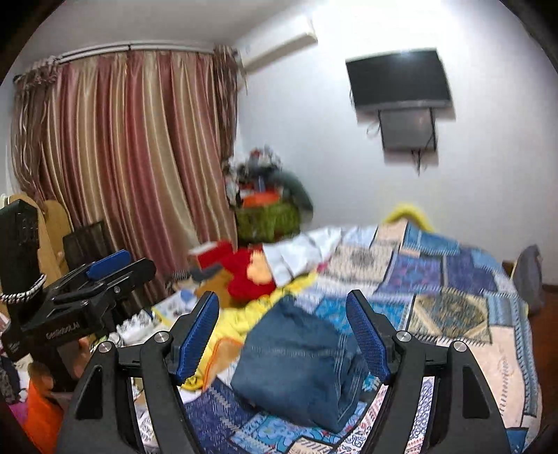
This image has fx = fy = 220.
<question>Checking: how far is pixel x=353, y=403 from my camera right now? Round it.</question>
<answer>Close to 27 cm.</answer>
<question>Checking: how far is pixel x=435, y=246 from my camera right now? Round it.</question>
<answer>Close to 70 cm.</answer>
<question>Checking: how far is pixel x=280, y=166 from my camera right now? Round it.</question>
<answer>Close to 200 cm.</answer>
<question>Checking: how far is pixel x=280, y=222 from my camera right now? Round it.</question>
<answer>Close to 187 cm.</answer>
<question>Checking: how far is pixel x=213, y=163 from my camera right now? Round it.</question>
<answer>Close to 190 cm.</answer>
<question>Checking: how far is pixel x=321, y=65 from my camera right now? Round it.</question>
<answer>Close to 138 cm.</answer>
